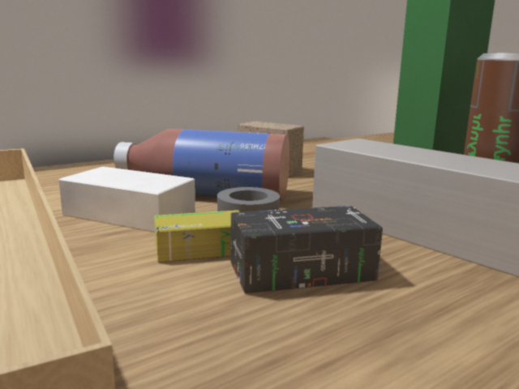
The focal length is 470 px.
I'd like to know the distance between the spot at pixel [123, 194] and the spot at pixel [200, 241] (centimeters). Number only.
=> 8.9
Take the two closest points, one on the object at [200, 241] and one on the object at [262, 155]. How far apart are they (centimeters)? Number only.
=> 7.7
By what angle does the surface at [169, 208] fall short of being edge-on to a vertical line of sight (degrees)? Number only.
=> 0
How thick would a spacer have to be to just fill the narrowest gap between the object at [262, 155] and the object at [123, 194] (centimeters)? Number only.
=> 2.2
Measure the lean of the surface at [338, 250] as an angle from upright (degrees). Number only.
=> 0
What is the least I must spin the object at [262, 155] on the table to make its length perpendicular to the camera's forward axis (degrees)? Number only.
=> 12
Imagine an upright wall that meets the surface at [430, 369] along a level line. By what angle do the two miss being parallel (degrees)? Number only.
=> 90
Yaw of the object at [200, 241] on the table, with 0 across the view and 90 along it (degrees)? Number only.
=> 15
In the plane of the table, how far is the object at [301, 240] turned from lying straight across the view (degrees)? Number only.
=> 14
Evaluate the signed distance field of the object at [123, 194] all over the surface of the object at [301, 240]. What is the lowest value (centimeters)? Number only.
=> 7.6
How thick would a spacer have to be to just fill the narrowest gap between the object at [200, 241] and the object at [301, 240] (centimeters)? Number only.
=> 1.0
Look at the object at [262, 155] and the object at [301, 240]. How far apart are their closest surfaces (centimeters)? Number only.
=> 10.5
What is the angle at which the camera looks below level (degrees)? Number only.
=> 16
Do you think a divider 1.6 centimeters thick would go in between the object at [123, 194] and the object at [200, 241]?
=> Yes
